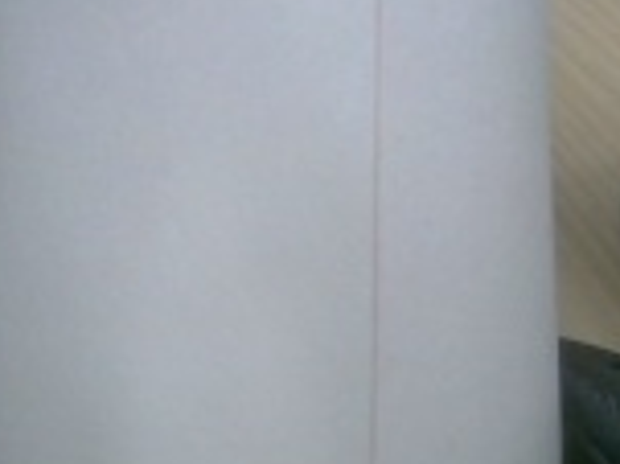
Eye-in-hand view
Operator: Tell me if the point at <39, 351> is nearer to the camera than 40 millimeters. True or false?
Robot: false
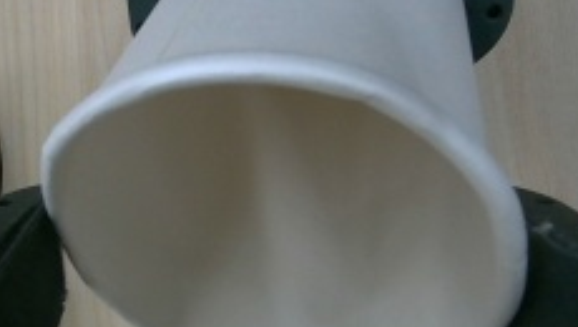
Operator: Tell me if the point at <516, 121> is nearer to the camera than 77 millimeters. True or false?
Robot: false
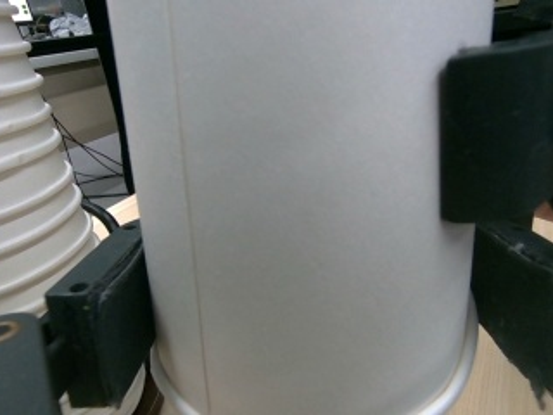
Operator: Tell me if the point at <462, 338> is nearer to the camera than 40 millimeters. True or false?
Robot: false
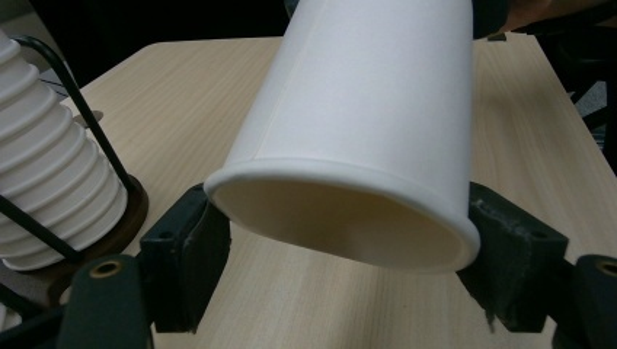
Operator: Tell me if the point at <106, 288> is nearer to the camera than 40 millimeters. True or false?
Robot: false
